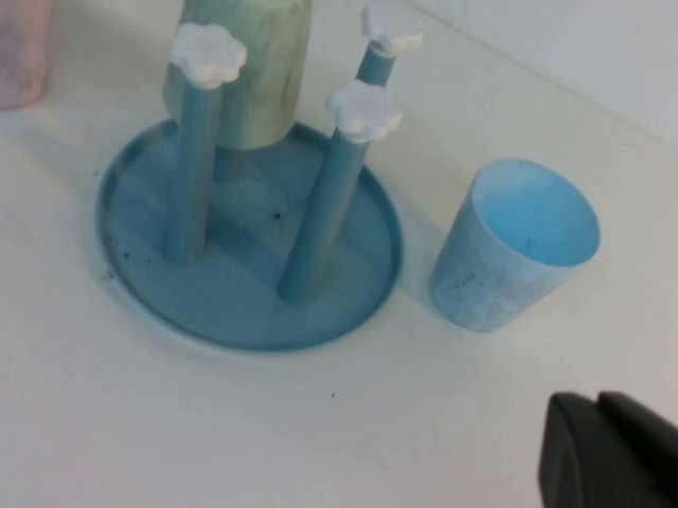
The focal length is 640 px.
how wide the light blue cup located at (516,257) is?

6.9 cm

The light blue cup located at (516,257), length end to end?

10.6 cm

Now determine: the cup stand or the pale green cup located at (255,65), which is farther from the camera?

the cup stand

